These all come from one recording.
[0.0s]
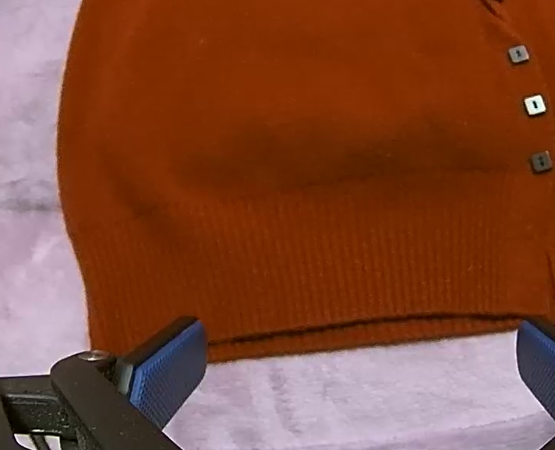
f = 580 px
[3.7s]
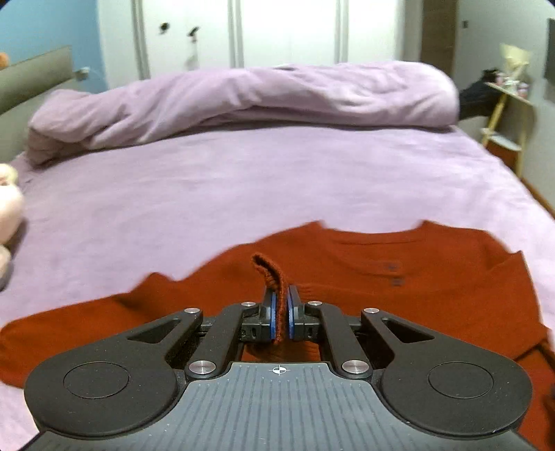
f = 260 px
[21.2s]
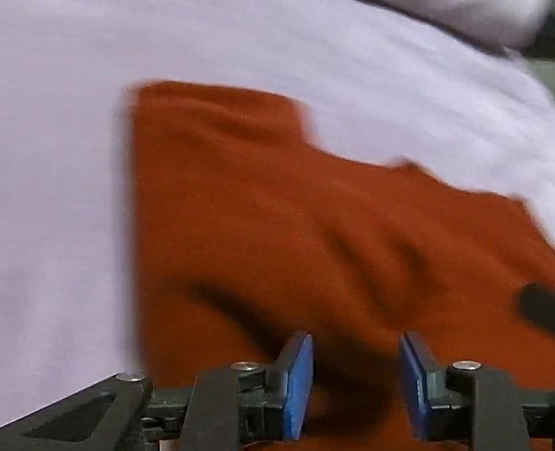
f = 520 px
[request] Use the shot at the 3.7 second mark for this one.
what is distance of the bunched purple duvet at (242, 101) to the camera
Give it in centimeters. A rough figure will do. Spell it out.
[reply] Sixty-five centimetres.
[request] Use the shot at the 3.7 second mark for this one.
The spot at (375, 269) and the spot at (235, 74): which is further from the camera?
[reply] The spot at (235, 74).
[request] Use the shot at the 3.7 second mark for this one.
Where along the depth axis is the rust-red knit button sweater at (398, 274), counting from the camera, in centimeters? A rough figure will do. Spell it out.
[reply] Twenty-nine centimetres.
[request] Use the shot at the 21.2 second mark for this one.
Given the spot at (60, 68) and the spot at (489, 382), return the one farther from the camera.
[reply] The spot at (60, 68).
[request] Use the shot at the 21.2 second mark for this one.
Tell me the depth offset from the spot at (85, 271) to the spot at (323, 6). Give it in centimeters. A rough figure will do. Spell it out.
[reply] Forty-one centimetres.
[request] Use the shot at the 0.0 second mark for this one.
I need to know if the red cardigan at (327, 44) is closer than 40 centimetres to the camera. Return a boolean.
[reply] True
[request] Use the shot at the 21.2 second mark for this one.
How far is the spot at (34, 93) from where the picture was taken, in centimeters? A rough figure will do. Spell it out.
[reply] Thirty-two centimetres.
